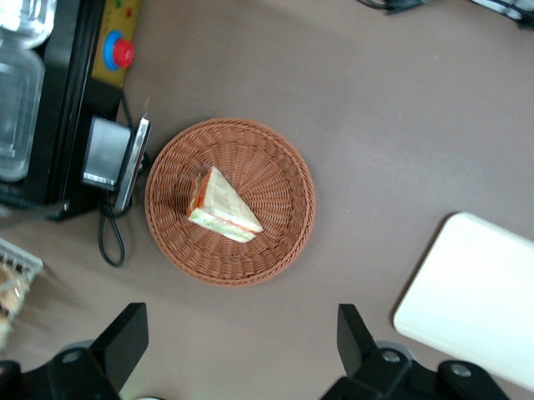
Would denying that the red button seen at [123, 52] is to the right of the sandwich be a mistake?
No.
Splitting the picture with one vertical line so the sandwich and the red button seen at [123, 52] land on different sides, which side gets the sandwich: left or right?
Right.
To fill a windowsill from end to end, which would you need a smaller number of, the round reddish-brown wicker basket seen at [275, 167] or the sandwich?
The round reddish-brown wicker basket.
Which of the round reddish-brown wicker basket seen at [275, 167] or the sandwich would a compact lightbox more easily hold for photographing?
The sandwich.
